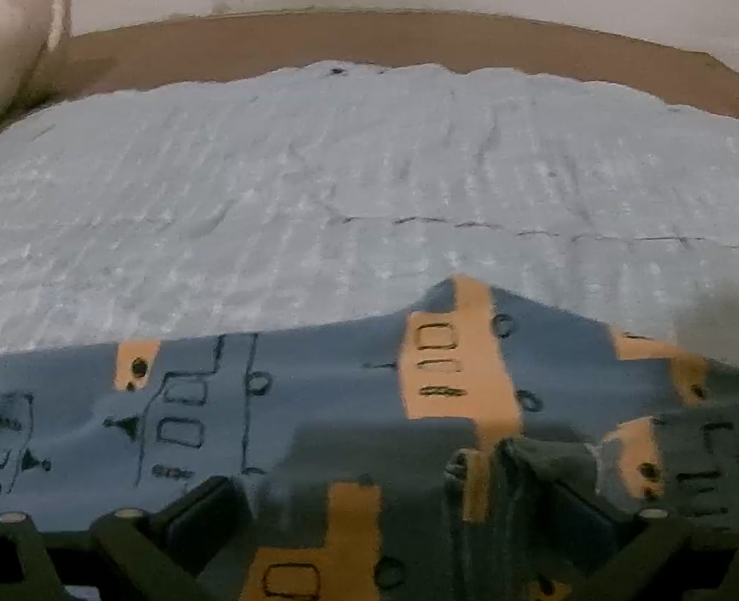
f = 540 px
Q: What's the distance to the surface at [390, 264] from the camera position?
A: 272 mm
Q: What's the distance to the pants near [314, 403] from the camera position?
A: 187 mm
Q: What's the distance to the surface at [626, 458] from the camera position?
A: 161 mm
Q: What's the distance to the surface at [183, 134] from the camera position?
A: 417 mm
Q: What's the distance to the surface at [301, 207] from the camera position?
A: 319 mm
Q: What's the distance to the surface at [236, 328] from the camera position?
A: 234 mm
